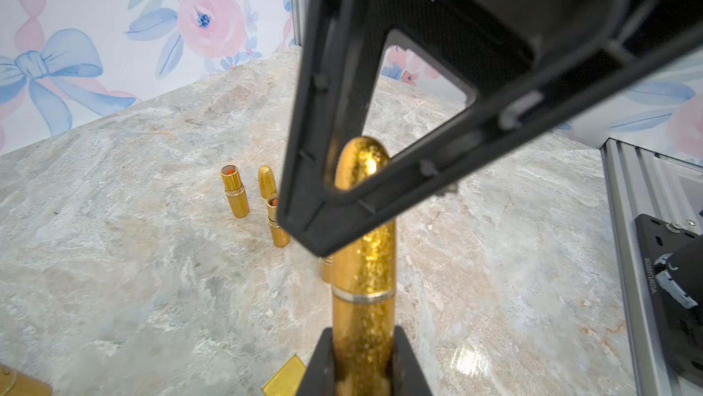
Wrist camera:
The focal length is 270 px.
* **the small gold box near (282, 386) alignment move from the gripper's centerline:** 4.3 centimeters to the left, 6.6 centimeters down
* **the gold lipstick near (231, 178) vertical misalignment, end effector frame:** 3.4 centimeters down
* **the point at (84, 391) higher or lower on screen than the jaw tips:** lower
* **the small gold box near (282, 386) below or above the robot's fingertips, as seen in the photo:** below
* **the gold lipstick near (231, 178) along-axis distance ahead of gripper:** 18.8 centimeters
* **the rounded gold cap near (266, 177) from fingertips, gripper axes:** 11.5 centimeters to the left, 5.0 centimeters down, 22.5 centimeters forward
